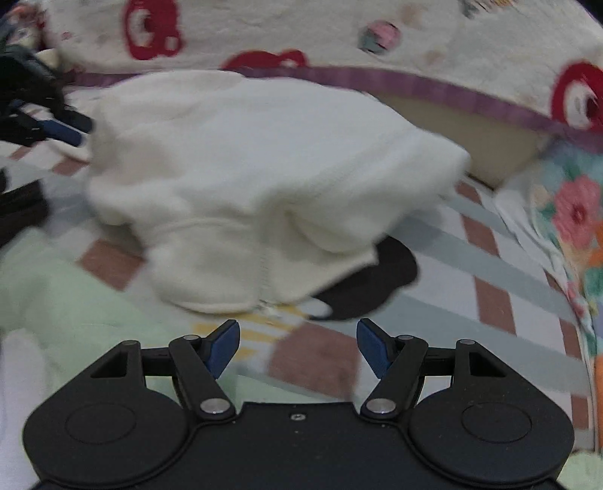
Looking at this photo, what's the depth of pixel column 443, row 273?
Options: 30.4 cm | 74.5 cm | 19.4 cm | 47.6 cm
30.4 cm
Compute the depth of pixel column 326, row 254 in camera coordinates.
Options: 11.8 cm | 25.2 cm | 53.9 cm | 115.1 cm
25.2 cm
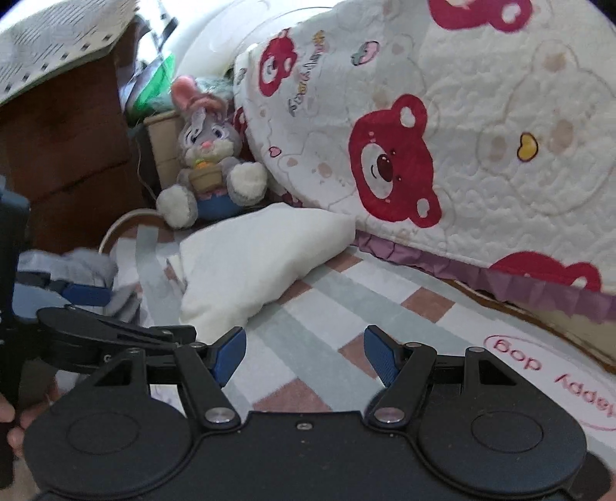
Looking at this photo, what's the depth of pixel column 480, row 296?
Options: 42.8 cm | 442.4 cm | 93.3 cm | 203.1 cm
42.8 cm
Compute the depth of pixel column 249, row 101 in camera coordinates.
Options: 80.7 cm | 234.9 cm | 137.7 cm | 400.9 cm
80.7 cm
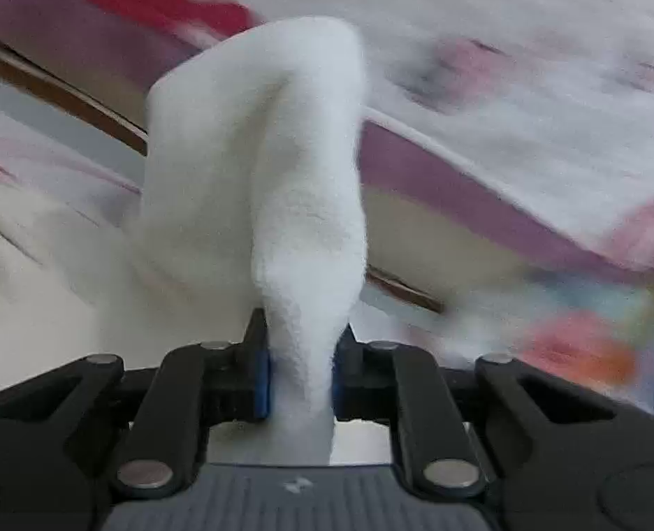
Looking at this photo, what's the depth of pixel column 532, row 249?
Options: 101.1 cm | 55.9 cm
55.9 cm
Compute the depth of pixel column 591, row 133 in camera coordinates.
Options: 110.3 cm | 70.0 cm | 44.4 cm
44.4 cm
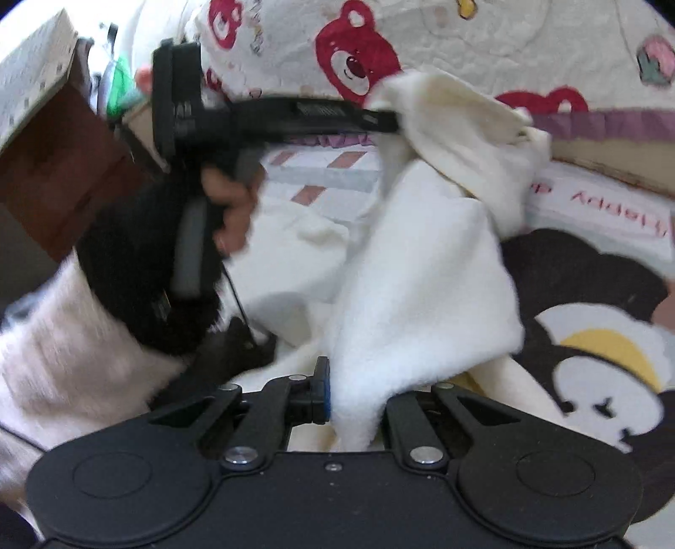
Looking at this photo, what's the depth of pixel column 264, row 134?
Options: 18.5 cm | 7.8 cm | 12.0 cm
18.5 cm
Compute the depth of pixel column 503, row 415 in camera coordinates.
Options: 3.7 cm | 1.9 cm | 13.8 cm | 7.1 cm
7.1 cm
